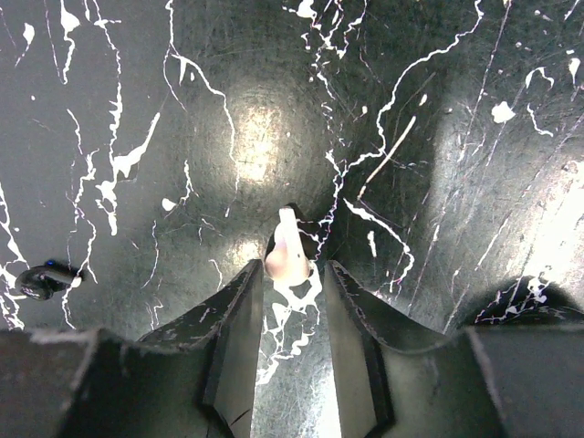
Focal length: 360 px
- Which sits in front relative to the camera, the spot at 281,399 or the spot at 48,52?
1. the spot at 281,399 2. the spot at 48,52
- 2
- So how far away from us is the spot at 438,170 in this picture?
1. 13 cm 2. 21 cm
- 1
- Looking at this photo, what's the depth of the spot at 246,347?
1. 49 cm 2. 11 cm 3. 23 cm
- 2
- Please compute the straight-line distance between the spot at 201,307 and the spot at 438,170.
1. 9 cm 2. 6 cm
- 1
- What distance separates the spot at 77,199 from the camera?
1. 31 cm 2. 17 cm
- 2
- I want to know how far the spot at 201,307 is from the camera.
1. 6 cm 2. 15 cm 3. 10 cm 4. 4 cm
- 3
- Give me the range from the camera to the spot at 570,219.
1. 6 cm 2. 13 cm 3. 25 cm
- 2
